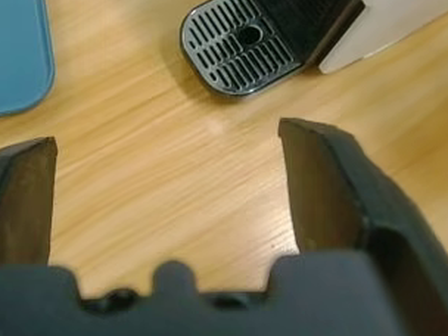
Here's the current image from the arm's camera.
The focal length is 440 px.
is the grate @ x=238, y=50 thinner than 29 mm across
Nope.
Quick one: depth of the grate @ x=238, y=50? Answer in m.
0.338
